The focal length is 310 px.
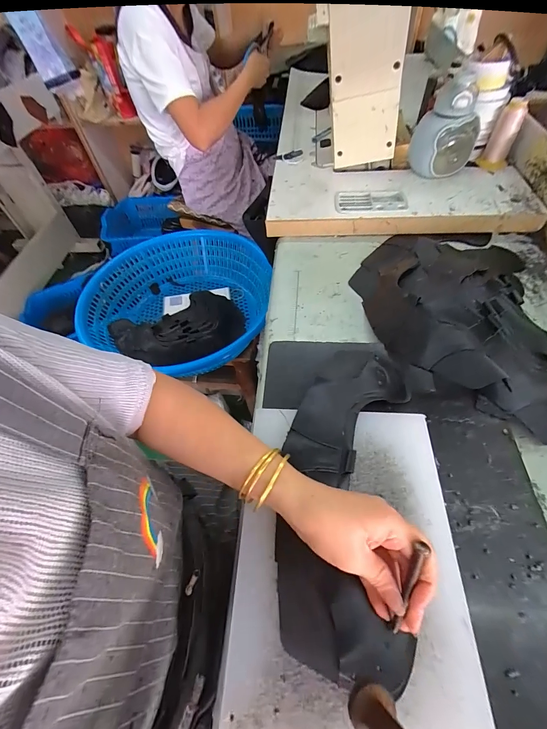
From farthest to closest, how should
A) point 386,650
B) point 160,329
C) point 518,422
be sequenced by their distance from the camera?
point 160,329, point 518,422, point 386,650

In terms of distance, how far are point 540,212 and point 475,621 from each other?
0.721 metres

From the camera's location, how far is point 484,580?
0.938 ft

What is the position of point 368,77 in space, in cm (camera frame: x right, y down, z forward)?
(19.1, -57.5, 61.9)

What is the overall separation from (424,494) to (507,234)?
608 millimetres

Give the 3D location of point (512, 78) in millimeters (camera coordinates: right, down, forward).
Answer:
(513, -614, 663)

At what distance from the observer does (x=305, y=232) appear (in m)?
0.648

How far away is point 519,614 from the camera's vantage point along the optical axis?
27.2cm

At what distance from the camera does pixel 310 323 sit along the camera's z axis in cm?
51.9

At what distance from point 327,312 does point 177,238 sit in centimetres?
68.9

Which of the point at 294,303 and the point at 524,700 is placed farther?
the point at 294,303

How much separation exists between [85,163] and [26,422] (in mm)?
2412

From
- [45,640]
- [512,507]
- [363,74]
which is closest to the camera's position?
[45,640]

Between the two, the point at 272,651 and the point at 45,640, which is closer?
the point at 45,640

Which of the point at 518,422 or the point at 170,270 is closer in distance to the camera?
the point at 518,422

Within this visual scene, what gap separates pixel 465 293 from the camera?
17.98 inches

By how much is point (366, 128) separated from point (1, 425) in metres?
0.841

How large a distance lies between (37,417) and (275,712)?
0.270 m

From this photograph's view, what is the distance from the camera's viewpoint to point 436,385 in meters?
0.404

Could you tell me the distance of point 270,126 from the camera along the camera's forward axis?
1586 millimetres

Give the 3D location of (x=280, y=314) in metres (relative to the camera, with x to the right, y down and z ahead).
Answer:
(0.011, -0.086, 0.529)

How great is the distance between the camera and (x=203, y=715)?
300 mm

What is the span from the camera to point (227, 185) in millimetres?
1059
